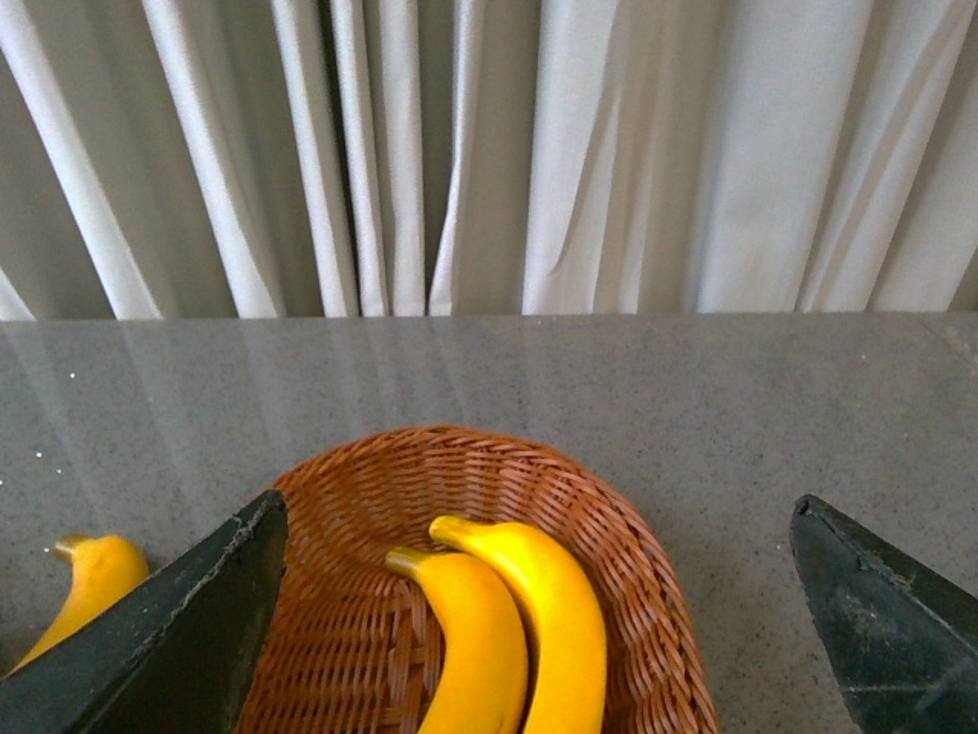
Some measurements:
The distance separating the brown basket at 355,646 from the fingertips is 251 millimeters.
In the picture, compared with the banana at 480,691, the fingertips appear higher.
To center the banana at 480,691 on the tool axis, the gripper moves 12 millimeters to the left and 166 millimeters down.
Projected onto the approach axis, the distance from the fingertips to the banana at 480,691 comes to 73 millimeters.
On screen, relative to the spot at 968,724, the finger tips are higher.
